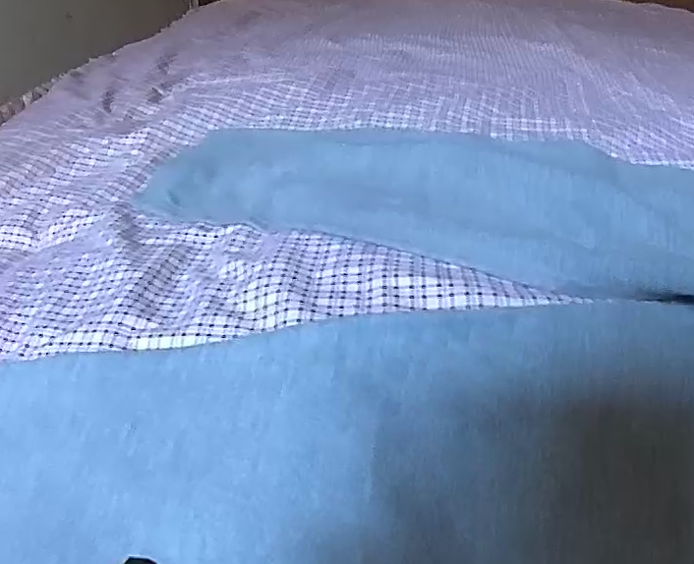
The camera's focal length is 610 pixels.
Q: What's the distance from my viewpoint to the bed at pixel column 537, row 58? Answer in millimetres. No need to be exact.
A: 678
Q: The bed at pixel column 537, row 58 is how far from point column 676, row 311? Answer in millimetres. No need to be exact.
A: 524
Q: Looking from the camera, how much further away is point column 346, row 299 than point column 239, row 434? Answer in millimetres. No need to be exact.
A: 51
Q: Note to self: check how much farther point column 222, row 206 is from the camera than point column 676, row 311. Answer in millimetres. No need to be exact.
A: 138
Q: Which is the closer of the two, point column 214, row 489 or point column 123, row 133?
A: point column 214, row 489
